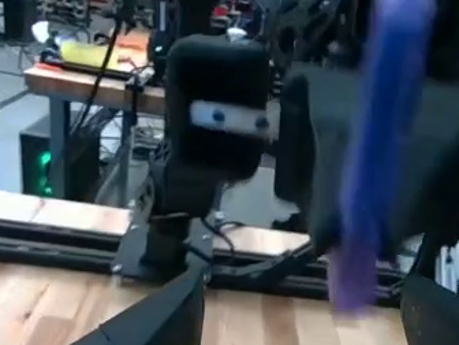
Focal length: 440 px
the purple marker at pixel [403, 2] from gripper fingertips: 3 in
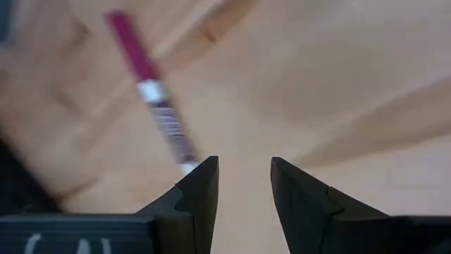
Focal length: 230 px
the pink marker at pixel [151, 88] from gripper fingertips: 4 in
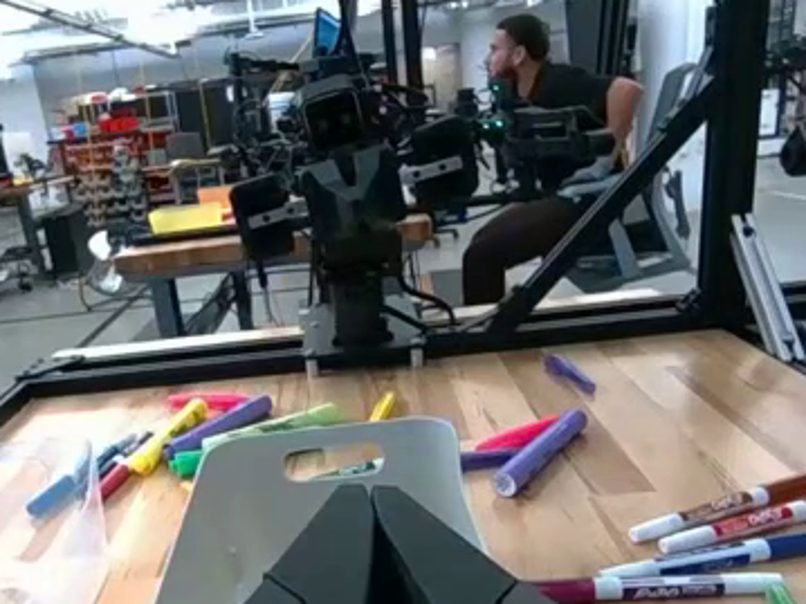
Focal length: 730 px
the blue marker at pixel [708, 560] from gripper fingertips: 13 in
